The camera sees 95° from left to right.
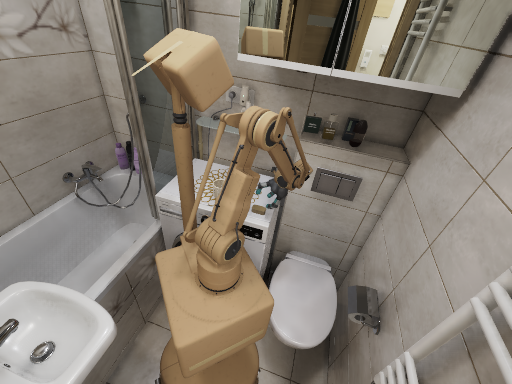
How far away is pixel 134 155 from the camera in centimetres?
163.7

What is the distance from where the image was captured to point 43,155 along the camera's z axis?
128.1 centimetres

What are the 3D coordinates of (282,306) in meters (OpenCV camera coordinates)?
(0.136, 0.587, 1.212)

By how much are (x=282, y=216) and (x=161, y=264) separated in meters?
0.78

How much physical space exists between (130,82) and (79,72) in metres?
0.72

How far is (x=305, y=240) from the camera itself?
149.0 cm

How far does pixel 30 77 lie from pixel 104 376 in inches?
60.42

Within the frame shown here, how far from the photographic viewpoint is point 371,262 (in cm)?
118.1

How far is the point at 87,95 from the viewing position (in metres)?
1.43

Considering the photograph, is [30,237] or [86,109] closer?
[30,237]

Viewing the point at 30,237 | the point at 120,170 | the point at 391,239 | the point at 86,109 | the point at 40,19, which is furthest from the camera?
the point at 120,170

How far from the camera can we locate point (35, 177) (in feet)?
4.17

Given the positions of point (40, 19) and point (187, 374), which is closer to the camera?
point (187, 374)

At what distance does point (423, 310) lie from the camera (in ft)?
2.24

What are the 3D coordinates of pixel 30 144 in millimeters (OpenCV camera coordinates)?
(-1153, -243, 1209)

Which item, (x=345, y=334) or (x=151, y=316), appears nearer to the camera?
(x=345, y=334)

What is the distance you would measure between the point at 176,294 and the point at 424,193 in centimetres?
93.5

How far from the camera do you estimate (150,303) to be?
1.48m

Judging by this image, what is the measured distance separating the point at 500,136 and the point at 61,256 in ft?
6.73

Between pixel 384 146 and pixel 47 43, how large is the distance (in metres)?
1.74

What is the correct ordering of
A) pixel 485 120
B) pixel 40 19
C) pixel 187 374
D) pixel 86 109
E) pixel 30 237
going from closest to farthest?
pixel 485 120
pixel 187 374
pixel 40 19
pixel 30 237
pixel 86 109

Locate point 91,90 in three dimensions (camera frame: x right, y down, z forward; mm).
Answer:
(-1005, -620, 1444)

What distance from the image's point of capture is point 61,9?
1.18m
